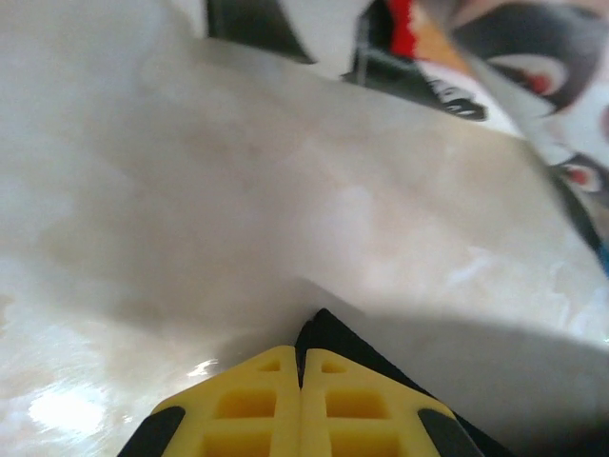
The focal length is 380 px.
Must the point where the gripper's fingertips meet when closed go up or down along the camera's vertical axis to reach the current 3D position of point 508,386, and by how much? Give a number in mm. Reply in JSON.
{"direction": "down", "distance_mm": 24}

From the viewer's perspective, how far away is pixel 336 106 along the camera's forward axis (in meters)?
0.102

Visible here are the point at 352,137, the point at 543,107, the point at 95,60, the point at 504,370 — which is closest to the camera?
the point at 543,107

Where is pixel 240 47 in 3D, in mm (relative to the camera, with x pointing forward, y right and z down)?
(93, -14, -46)

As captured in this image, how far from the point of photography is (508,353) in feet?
0.446

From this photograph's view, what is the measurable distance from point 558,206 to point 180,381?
137 mm

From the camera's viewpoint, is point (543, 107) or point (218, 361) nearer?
point (543, 107)

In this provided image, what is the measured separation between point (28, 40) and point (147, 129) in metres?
0.030

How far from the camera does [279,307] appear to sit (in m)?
0.108

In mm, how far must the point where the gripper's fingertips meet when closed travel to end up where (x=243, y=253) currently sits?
34

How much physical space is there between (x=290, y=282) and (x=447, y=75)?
0.065 m

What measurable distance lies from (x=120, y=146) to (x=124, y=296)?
0.124ft

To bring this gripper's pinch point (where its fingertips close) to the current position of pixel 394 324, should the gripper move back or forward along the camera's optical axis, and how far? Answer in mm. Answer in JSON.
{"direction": "forward", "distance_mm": 26}

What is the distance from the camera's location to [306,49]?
8.3 cm

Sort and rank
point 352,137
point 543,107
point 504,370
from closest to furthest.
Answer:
point 543,107
point 352,137
point 504,370

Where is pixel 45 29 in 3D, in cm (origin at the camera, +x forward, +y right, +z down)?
(8.2, -5.6, -4.4)

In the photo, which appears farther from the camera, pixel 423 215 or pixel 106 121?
pixel 423 215

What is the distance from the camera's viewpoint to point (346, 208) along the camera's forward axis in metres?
0.109

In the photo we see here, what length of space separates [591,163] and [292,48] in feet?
0.212

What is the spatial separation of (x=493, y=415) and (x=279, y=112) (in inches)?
5.27

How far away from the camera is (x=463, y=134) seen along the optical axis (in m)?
0.114

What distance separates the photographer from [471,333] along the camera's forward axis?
129 mm

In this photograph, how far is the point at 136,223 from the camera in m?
0.094

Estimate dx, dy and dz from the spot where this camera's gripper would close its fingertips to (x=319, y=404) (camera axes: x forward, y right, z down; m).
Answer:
(-0.028, 0.003, -0.004)

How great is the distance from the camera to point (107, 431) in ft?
0.330

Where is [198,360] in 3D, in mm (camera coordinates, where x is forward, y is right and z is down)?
(104, -28, 36)

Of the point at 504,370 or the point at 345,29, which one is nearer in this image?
the point at 345,29
